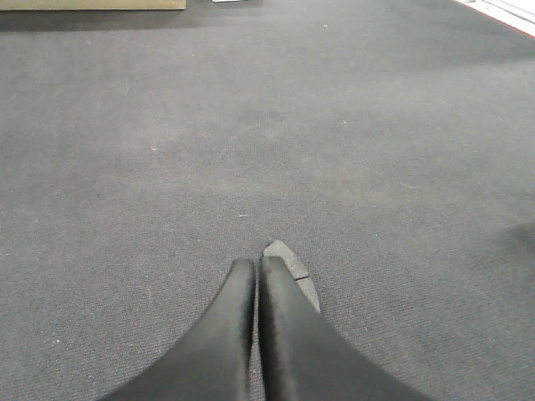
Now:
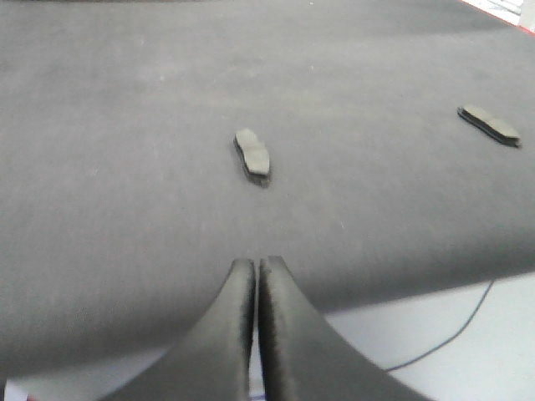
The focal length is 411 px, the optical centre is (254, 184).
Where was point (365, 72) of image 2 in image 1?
[412, 127]
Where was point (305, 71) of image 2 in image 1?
[337, 129]
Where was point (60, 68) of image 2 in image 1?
[17, 138]
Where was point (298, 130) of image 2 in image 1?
[347, 233]
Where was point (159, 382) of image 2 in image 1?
on the gripper
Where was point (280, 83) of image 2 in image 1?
[309, 151]
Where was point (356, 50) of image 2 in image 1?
[393, 93]
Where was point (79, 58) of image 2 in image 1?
[44, 120]
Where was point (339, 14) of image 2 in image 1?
[362, 41]
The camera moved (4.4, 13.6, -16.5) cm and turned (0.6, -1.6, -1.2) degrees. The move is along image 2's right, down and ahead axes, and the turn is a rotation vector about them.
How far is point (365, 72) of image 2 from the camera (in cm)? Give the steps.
Same point in image 1: (412, 127)
Lens distortion: small
With the camera's turn undone = (412, 127) rotated by (-0.6, 1.6, 1.2) degrees = (426, 134)
Disparity in y = 134 − 72 = 62 px
Pixels from centre = 134 − 184 = -50 px
Depth = (focal length × move down − pixels from centre × move ahead) ÷ disparity = (411 × 13.6 − (-50) × (-16.5)) ÷ 62 = (5589.6 − 825) ÷ 62 = 4764.6 ÷ 62 = 76.8 cm
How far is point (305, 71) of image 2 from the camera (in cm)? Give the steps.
Same point in image 1: (337, 129)
Lens distortion: small
With the camera's turn undone = (337, 129) rotated by (-0.6, 1.6, 1.2) degrees = (350, 135)
Disparity in y = 135 − 71 = 64 px
Pixels from centre = 135 − 184 = -49 px
Depth = (focal length × move down − pixels from centre × move ahead) ÷ disparity = (411 × 13.6 − (-49) × (-16.5)) ÷ 64 = (5589.6 − 808.5) ÷ 64 = 4781.1 ÷ 64 = 74.7 cm
